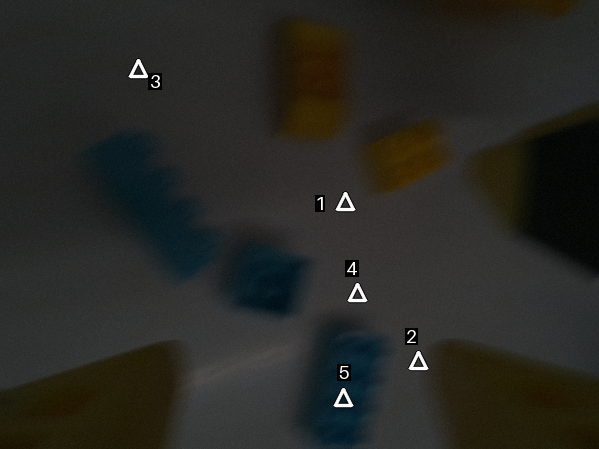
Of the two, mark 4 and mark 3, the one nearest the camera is mark 3.
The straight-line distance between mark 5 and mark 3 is 19.7cm.
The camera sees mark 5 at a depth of 20.1cm.
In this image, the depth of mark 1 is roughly 22.3cm.
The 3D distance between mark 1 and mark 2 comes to 12.4cm.
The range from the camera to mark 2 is 25.2cm.
